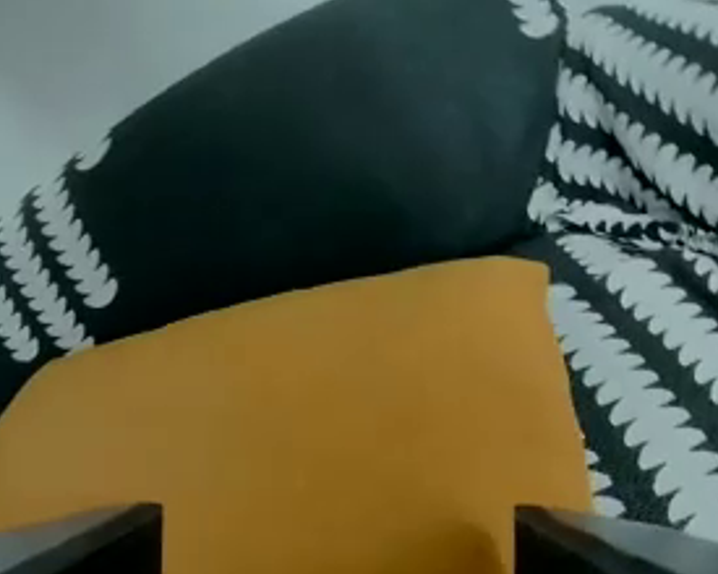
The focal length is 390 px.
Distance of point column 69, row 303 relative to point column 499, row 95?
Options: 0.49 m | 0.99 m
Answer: 0.49 m
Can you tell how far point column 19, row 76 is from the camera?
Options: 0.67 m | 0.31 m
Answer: 0.31 m
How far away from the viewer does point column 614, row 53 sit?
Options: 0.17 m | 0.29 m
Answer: 0.29 m
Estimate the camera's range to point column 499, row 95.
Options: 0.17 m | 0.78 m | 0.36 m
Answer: 0.36 m
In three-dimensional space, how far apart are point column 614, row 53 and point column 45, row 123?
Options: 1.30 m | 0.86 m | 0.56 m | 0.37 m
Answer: 0.56 m
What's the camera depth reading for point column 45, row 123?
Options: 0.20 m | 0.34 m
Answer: 0.34 m
